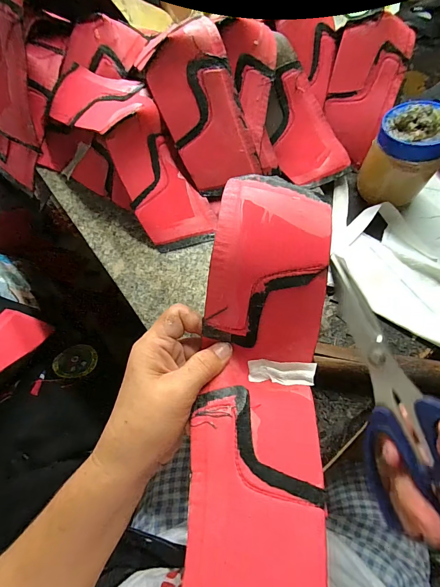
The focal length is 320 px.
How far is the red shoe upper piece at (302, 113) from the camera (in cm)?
38.5
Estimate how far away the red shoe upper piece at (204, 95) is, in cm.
34.4
